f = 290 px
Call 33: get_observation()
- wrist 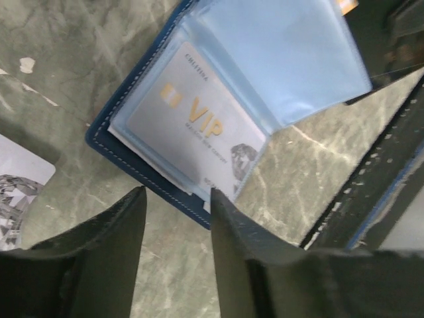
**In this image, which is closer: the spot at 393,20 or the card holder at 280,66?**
the spot at 393,20

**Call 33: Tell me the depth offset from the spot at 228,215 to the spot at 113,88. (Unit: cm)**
approximately 4.2 cm

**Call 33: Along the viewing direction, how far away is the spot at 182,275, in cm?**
approximately 21.4 cm

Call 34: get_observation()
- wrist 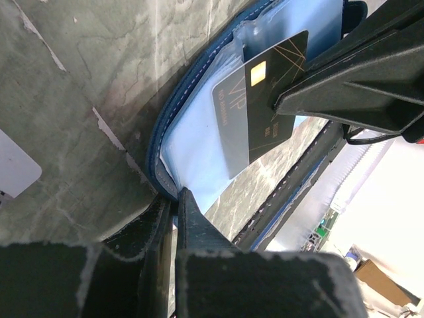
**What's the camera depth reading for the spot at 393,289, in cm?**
approximately 216.3 cm

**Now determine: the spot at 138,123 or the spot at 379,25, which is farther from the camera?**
the spot at 379,25

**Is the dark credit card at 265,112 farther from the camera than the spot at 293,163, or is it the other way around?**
the spot at 293,163

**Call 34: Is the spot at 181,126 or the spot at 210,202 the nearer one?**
the spot at 181,126

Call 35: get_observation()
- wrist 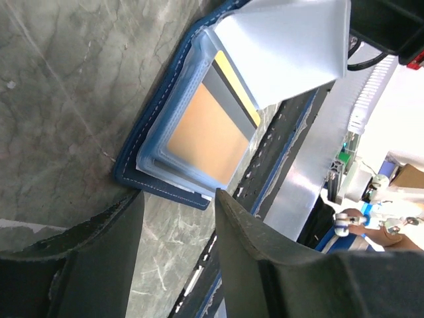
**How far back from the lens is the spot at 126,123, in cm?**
approximately 12.5 cm

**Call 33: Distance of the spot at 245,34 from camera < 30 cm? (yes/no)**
yes

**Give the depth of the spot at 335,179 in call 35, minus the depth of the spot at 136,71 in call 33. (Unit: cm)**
69.8 cm

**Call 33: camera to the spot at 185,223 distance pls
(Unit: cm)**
approximately 19.8 cm

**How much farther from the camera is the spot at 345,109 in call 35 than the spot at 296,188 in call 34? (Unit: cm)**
22.0 cm

